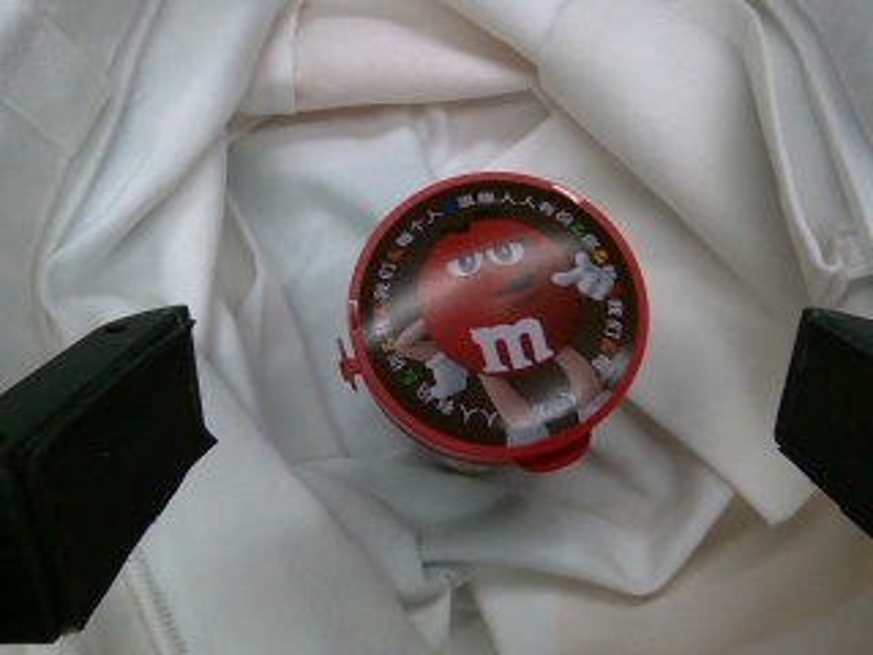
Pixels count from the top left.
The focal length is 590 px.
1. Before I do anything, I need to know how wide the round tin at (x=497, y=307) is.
~6.2 centimetres.
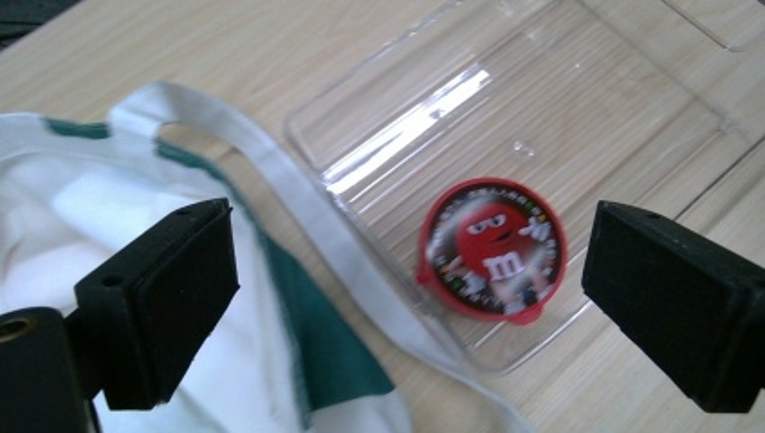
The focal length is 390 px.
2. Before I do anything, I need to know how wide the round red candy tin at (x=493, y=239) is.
~6.4 centimetres.
